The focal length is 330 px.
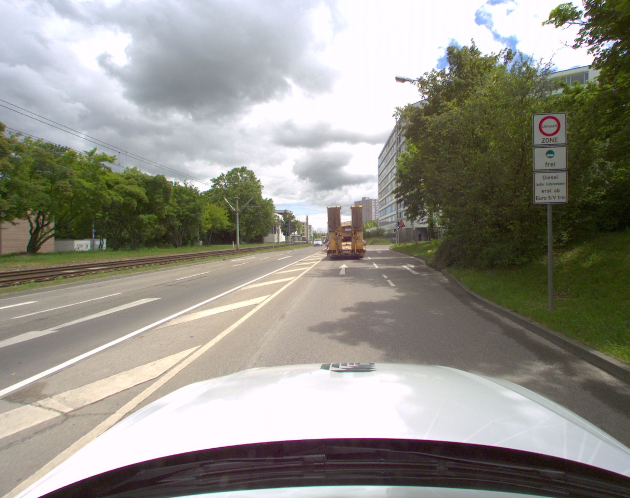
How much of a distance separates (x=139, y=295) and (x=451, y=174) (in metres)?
10.3

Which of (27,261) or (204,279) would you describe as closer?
(204,279)

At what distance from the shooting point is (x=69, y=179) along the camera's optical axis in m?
24.2

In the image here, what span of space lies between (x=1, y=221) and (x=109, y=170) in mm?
8845

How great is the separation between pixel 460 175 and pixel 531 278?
3869 millimetres

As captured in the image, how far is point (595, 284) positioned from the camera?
6.77m

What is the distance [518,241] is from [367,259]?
1068 cm

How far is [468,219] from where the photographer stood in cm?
1158

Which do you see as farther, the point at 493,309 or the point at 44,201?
the point at 44,201

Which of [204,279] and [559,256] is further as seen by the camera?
[204,279]

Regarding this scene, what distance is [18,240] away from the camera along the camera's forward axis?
136 feet

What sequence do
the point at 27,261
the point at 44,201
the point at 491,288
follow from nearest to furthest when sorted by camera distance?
the point at 491,288 < the point at 27,261 < the point at 44,201

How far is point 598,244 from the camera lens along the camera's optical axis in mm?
8664

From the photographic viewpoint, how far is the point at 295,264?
18.2 metres

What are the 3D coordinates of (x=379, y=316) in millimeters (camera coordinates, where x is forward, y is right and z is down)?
(6392, 1279, 1286)

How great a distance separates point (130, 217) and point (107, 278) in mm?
22335

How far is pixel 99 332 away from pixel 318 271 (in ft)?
29.8

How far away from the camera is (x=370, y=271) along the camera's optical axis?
46.0 feet

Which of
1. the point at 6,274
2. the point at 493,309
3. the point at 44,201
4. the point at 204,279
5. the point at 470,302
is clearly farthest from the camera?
the point at 44,201

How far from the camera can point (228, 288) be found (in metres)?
10.3

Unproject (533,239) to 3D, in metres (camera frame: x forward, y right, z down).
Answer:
(9.84, 6.91, -0.29)

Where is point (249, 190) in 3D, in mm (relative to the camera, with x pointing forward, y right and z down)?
(72855, -13566, -12580)

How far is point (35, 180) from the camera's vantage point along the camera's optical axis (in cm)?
2126
